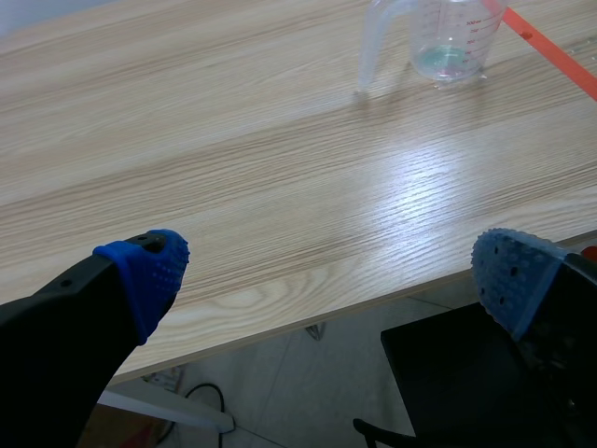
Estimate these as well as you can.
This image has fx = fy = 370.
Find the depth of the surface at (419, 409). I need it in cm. Relative to the camera, the surface at (419, 409) sits at a depth of 41.9 centimetres.
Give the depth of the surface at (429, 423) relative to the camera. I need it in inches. The surface at (429, 423) sits 16.1 inches from the camera.
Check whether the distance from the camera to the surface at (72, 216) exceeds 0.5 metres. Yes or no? No
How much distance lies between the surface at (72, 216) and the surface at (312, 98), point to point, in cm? The vector from the surface at (72, 216) to the surface at (312, 98) has a length of 25.8 centimetres.
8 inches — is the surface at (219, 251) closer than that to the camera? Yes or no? No
